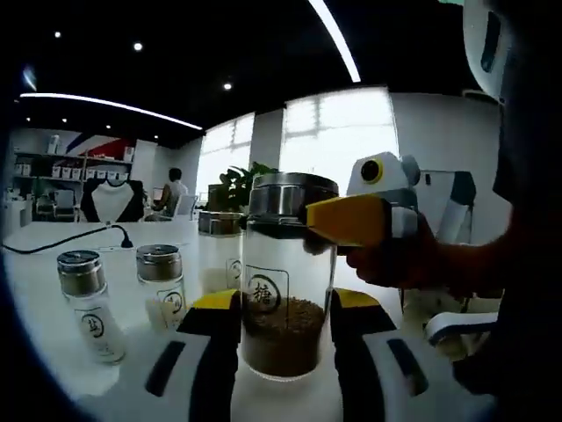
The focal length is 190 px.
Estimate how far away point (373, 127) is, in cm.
212.0
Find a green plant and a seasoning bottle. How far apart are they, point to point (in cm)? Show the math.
Green plant: at (237, 180), depth ≈ 95.6 cm
Seasoning bottle: at (159, 261), depth ≈ 12.0 cm
Gap in the image plane ≈ 25.7 cm
Depth gap = 95.6 - 12.0 = 83.6 cm
Total distance = sqrt(gap in the image plane^2 + depth gap^2) = sqrt(25.7^2 + 83.6^2) = 87.5 cm
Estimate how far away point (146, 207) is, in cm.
224.0
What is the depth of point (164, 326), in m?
0.114
